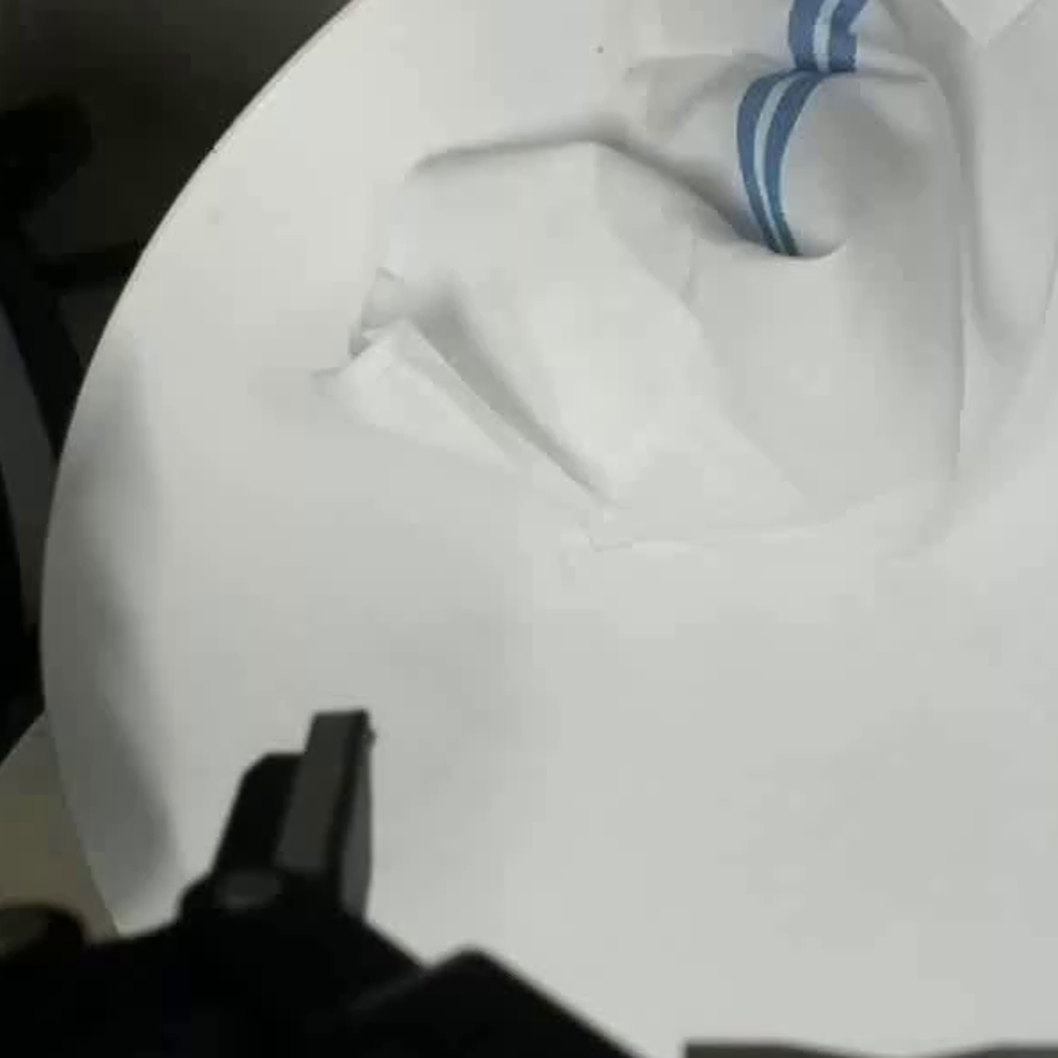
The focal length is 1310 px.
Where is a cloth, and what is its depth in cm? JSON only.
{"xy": [709, 300], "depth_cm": 49.3}
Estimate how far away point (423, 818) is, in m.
0.70
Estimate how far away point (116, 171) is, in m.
1.38
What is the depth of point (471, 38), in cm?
50.3
